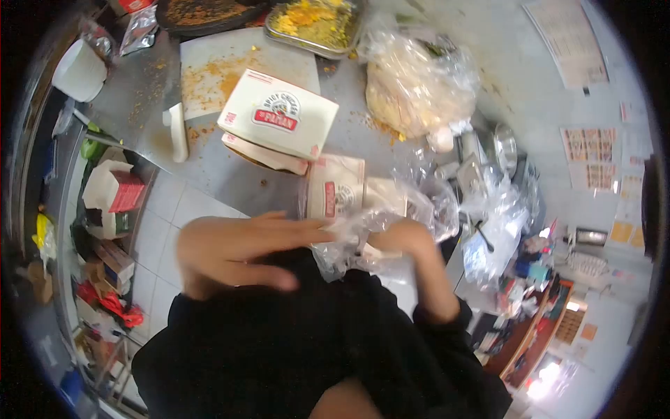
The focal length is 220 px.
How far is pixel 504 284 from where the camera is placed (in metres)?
0.789

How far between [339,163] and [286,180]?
120 mm

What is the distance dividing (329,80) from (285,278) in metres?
0.456

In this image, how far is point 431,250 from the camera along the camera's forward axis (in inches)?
10.27

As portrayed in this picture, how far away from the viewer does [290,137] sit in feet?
1.028

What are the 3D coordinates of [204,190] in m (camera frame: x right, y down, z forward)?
(-0.267, -0.039, 0.388)

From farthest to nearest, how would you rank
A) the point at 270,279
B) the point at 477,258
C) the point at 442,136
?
the point at 477,258 > the point at 442,136 > the point at 270,279

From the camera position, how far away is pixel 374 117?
49.1 cm

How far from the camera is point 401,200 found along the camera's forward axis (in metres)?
0.444

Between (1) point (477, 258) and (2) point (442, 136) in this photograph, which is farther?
(1) point (477, 258)

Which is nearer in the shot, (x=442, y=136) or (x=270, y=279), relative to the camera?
(x=270, y=279)

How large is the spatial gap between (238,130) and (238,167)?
142 millimetres

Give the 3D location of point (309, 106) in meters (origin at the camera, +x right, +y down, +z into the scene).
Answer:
(-0.038, -0.163, 0.315)

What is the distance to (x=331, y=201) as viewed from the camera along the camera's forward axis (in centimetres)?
41.0

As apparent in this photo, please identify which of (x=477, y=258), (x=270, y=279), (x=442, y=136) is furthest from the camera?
(x=477, y=258)

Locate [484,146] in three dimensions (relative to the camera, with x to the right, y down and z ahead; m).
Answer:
(0.566, -0.231, 0.628)

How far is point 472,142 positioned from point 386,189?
1.252ft

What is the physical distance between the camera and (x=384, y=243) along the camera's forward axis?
281mm

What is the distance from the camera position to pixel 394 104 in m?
0.419

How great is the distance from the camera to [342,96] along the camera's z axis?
0.464 meters

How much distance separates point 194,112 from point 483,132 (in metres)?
0.911

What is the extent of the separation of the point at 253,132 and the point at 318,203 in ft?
0.572
